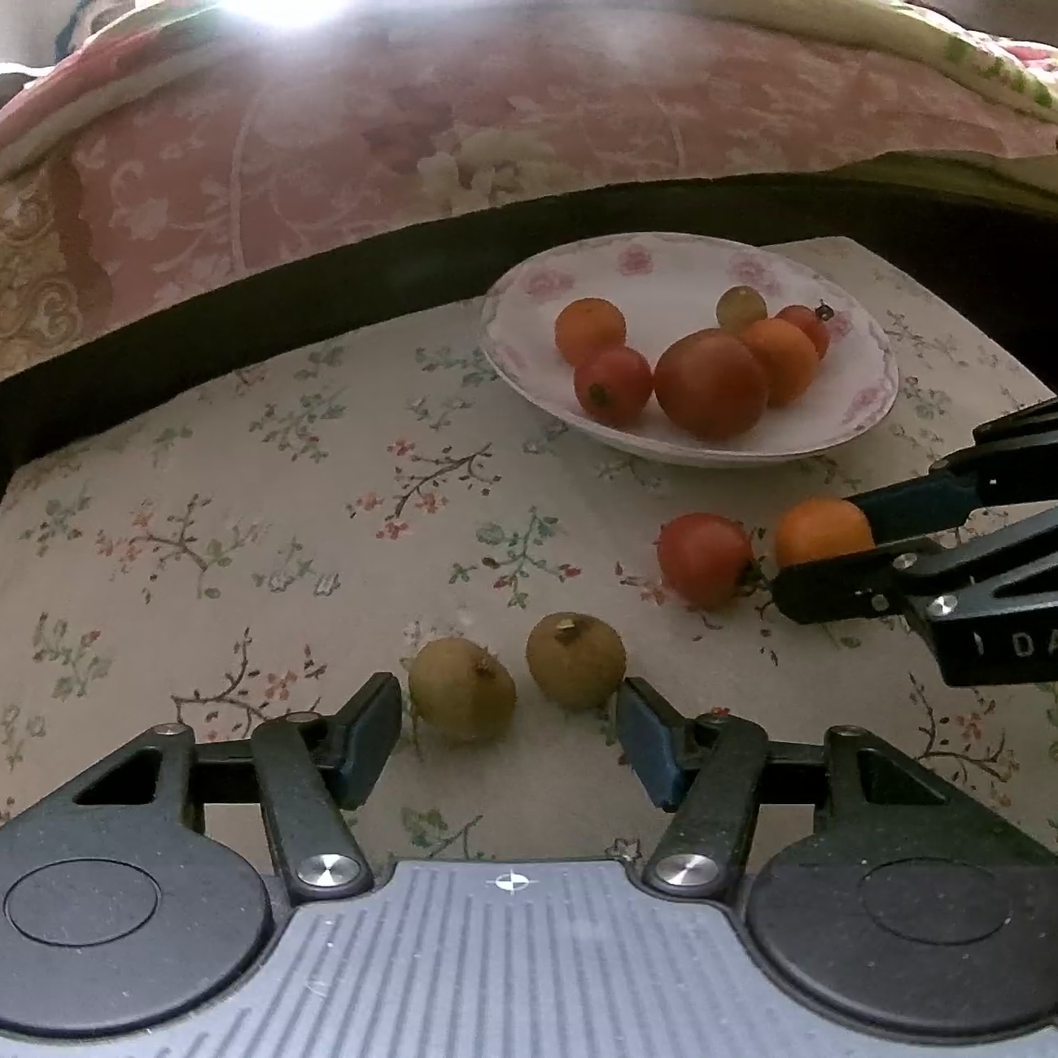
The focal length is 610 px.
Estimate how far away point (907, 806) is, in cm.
6.1
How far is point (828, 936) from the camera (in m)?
0.043
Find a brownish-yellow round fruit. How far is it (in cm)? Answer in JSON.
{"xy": [574, 652], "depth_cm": 15.6}
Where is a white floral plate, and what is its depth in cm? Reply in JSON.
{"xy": [668, 281], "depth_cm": 29.2}
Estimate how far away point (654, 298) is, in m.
0.289
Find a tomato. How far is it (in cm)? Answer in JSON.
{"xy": [705, 553], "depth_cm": 17.3}
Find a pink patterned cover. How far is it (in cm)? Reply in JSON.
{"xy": [270, 152], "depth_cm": 23.2}
